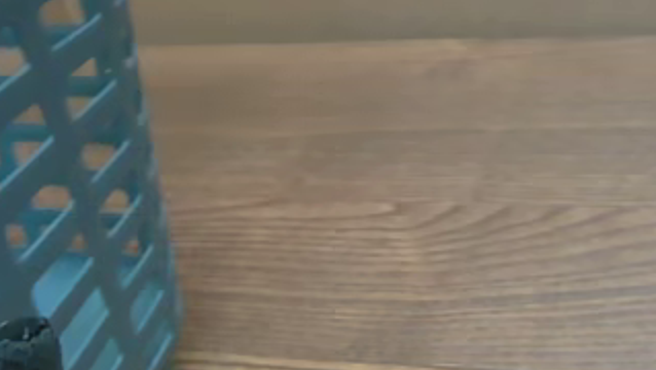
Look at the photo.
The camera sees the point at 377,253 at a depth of 380 mm.
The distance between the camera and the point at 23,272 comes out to 194 mm.
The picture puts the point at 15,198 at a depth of 187 mm.
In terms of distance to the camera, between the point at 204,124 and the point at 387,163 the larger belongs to the point at 204,124.
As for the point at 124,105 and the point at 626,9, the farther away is the point at 626,9.
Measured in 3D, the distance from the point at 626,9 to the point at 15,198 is 538 mm.
